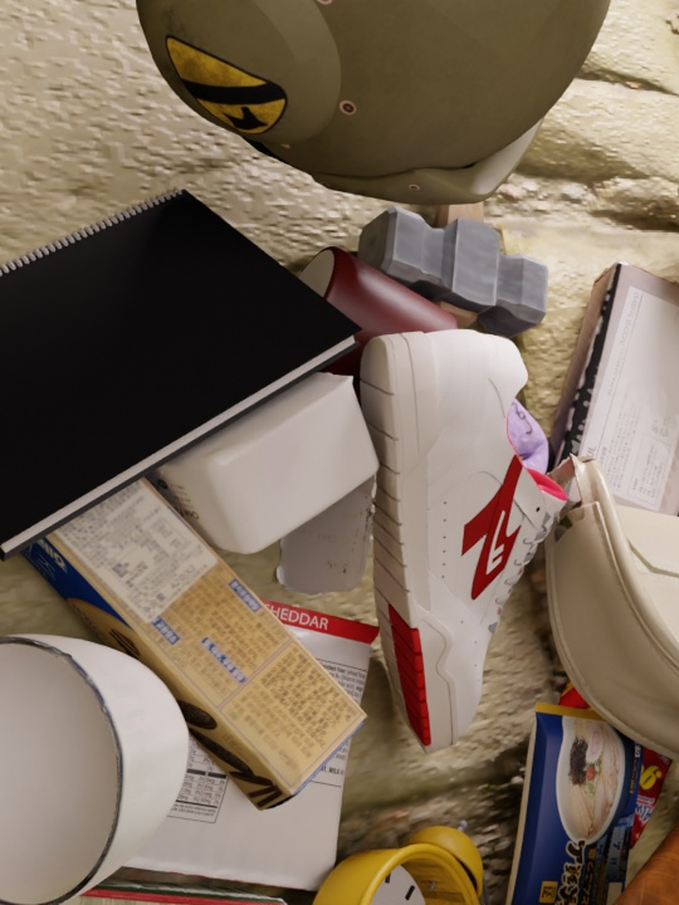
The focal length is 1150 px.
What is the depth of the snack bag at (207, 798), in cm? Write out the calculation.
Edges: (279, 604), (227, 881)
Real span ≈ 14.8 cm
Apparent span = √((279 − 227)² + (881 − 604)²) = 282 px
Depth = focal length × real span ÷ apparent span = 1150 × 14.8 ÷ 282 = 60.4 cm
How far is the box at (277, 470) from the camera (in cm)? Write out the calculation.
Edges: (148, 476), (375, 476)
Real span ≈ 11.9 cm
Apparent span = 375 − 148 = 227 px
Depth = focal length × real span ÷ apparent span = 1150 × 11.9 ÷ 227 = 60.3 cm
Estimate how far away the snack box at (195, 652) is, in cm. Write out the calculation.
Edges: (77, 517), (315, 774)
Real span ≈ 17.0 cm
Apparent span = √((315 − 77)² + (774 − 517)²) = 350 px
Depth = focal length × real span ÷ apparent span = 1150 × 17.0 ÷ 350 = 55.9 cm
